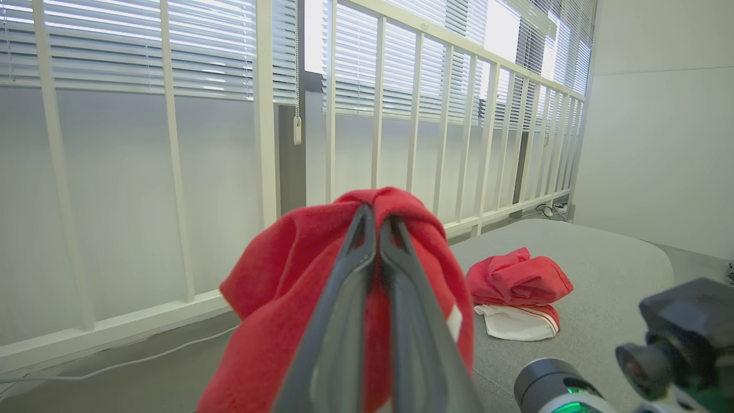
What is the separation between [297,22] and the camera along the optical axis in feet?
2.653

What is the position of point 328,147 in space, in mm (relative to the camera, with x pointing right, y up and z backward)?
(-113, 153, -845)

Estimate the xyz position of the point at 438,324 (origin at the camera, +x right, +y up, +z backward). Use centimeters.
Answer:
(1.5, -2.6, -5.8)

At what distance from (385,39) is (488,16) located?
2.879 feet

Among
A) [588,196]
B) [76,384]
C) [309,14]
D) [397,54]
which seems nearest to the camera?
[76,384]

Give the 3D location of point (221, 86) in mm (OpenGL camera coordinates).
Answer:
(-374, 288, -718)

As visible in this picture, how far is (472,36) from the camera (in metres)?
1.389

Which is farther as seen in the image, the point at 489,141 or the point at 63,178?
the point at 489,141

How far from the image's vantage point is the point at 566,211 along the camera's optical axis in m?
2.491

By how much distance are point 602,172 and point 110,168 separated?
3.033 m

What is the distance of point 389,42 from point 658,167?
2307 millimetres

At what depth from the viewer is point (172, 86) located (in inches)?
22.51

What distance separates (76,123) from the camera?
2.069ft

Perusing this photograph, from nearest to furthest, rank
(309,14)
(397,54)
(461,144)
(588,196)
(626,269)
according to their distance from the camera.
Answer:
(626,269)
(309,14)
(397,54)
(461,144)
(588,196)

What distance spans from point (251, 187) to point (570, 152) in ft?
8.845

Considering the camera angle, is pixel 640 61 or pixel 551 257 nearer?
pixel 551 257

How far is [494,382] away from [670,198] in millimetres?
2539

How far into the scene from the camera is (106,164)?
68.7 centimetres

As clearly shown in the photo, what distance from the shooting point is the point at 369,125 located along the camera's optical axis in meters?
1.109

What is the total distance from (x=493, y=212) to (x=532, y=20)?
1.242 meters

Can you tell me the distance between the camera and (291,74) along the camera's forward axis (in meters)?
0.833

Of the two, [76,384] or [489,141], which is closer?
[76,384]

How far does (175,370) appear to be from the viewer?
676 millimetres
